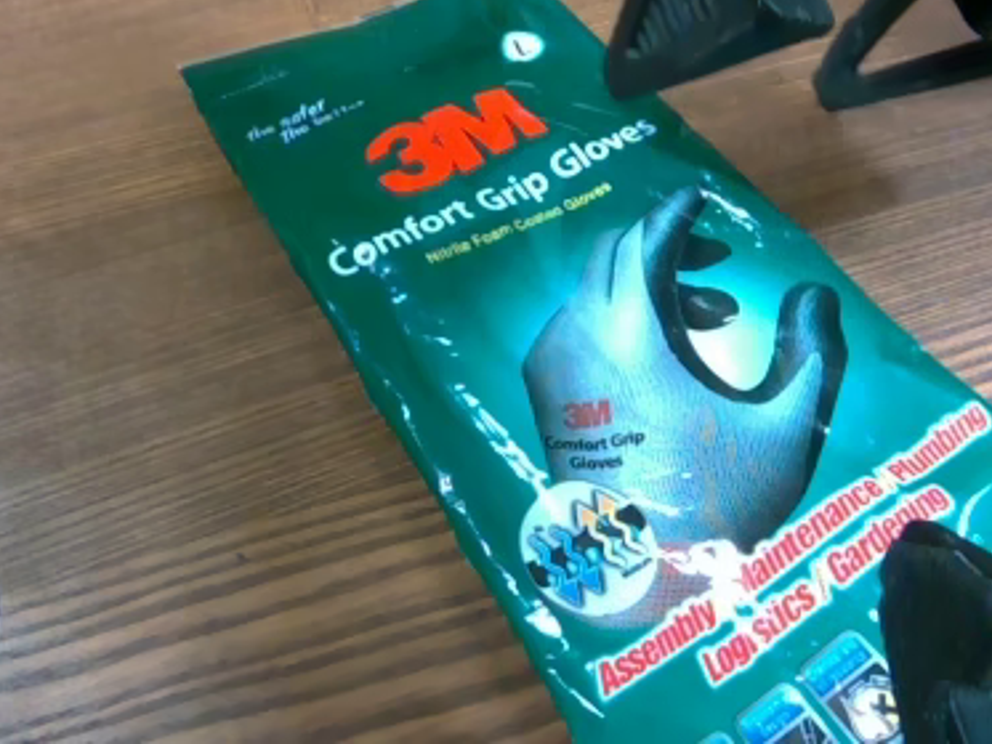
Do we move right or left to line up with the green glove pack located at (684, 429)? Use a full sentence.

The lateral correction needed for the green glove pack is to the right.

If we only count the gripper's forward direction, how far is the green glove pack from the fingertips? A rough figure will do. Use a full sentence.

The along-axis distance from the fingertips to the green glove pack works out to 0.11 m.

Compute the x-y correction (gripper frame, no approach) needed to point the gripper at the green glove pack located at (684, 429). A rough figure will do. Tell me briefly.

You'd move 0.06 m to the right and 0.06 m down.

